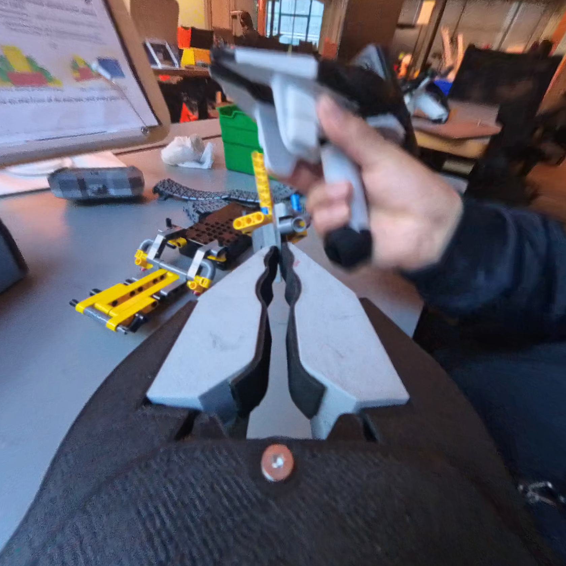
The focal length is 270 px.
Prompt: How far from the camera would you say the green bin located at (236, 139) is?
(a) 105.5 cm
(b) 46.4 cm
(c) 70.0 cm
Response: b

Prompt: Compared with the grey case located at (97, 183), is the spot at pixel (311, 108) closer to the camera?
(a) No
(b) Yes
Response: b

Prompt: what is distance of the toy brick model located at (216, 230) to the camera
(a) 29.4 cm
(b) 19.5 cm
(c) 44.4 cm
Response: a

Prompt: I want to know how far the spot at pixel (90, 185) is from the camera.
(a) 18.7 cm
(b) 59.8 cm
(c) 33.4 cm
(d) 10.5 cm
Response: c

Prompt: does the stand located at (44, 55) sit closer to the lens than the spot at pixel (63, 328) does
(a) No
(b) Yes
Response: a

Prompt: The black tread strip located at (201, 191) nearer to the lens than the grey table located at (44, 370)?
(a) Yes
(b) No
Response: b

